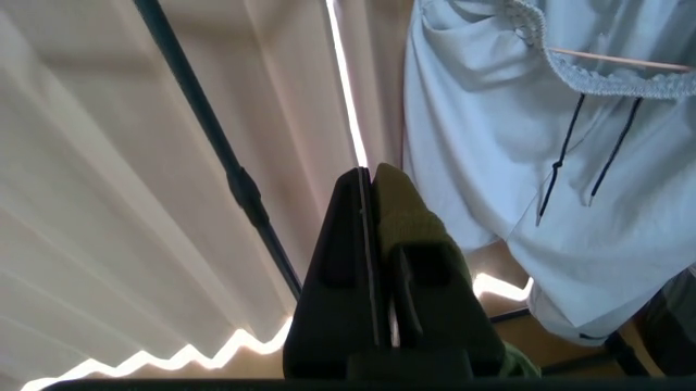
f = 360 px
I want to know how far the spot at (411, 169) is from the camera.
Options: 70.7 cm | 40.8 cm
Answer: 70.7 cm
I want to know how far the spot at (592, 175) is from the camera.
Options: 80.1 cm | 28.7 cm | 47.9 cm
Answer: 47.9 cm
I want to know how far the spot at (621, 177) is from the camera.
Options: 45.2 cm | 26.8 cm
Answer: 45.2 cm
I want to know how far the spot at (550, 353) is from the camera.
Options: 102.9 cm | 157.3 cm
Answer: 102.9 cm
